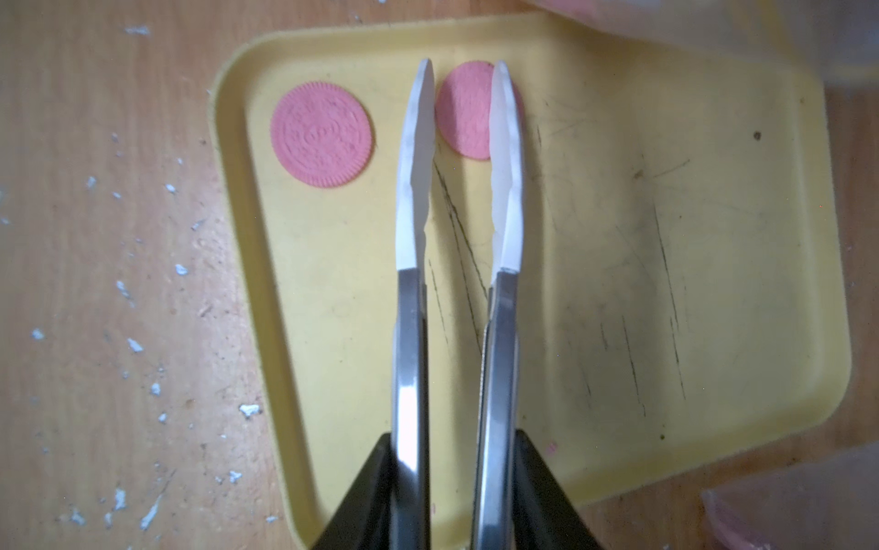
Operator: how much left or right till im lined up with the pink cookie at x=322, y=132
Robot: Left 5.6 cm
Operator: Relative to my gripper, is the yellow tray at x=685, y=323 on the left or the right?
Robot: Right
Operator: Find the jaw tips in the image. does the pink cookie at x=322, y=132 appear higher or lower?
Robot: Higher
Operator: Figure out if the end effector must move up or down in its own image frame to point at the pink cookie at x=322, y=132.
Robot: Up
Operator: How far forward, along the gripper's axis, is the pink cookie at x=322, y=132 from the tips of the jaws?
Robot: 8.5 cm
